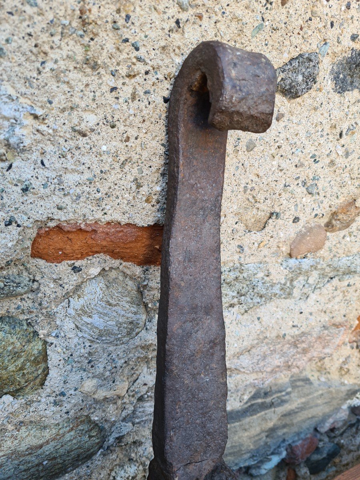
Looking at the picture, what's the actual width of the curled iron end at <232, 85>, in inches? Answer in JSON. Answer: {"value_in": 2.8}
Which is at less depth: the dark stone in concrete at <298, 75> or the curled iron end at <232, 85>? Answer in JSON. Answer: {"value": "curled iron end"}
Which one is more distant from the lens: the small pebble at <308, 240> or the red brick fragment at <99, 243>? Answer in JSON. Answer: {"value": "small pebble"}
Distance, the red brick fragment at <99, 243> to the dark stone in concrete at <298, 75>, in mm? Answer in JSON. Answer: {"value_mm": 265}
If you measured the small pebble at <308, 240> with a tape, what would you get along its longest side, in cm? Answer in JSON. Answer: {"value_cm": 5.1}
